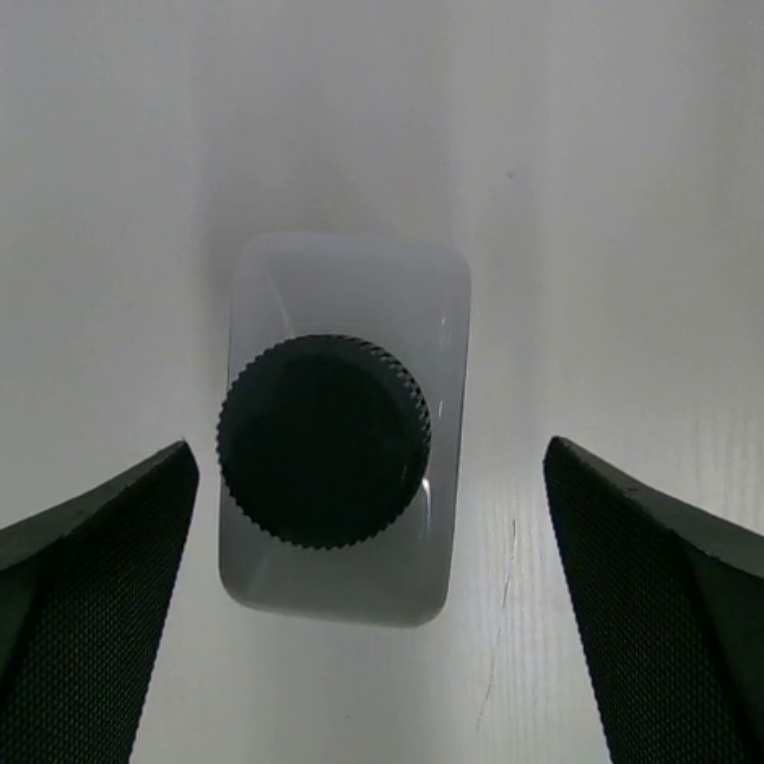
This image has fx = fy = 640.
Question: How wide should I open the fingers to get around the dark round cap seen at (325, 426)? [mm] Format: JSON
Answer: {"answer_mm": 36}

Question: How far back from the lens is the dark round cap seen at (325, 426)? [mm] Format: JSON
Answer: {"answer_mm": 105}

